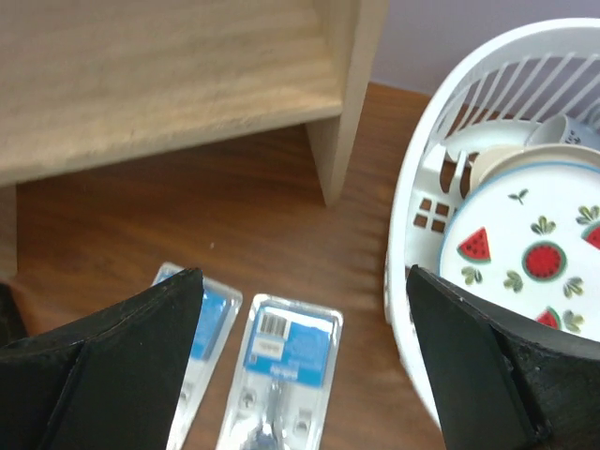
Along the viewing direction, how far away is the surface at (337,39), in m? Around 0.221 metres.
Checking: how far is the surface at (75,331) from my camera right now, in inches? About 3.2 inches.
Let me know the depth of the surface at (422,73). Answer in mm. 461 millimetres from the camera.
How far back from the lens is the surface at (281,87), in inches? Depth: 9.6 inches.
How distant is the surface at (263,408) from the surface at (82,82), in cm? My estimate is 33.5 centimetres.
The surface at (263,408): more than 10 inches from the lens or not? Yes.
